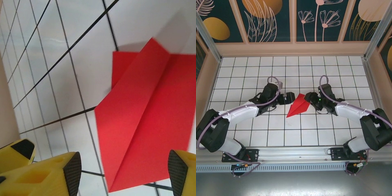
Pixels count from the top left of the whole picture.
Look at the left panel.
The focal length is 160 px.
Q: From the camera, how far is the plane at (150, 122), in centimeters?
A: 16.1 centimetres
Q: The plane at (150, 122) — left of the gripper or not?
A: No
